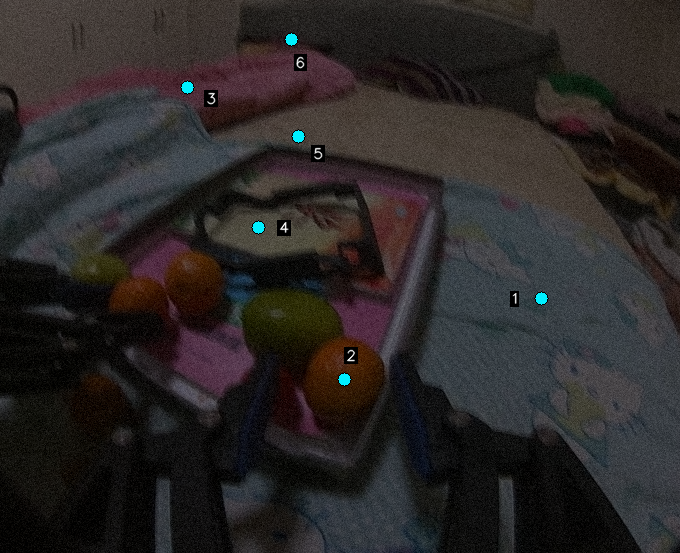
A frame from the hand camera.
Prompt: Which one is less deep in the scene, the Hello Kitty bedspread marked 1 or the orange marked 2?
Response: orange

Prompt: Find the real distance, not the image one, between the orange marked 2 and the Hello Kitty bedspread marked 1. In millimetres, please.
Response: 193

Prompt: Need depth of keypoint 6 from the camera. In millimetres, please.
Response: 1588

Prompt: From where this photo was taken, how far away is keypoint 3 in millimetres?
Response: 505

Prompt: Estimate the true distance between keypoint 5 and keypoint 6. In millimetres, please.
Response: 1757

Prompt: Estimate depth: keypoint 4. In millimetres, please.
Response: 248

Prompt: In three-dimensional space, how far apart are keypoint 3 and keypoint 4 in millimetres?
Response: 519

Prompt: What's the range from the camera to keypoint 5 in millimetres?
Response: 498

